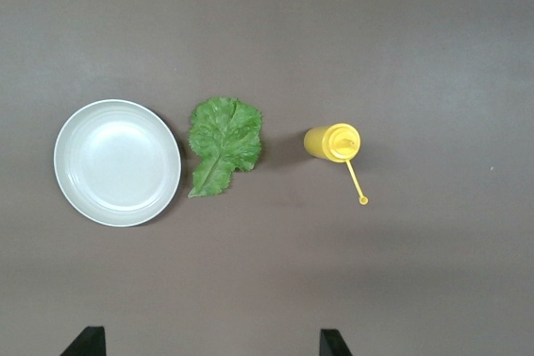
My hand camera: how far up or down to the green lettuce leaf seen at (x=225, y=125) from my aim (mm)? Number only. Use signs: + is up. 134
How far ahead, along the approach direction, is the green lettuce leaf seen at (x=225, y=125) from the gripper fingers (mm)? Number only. 417
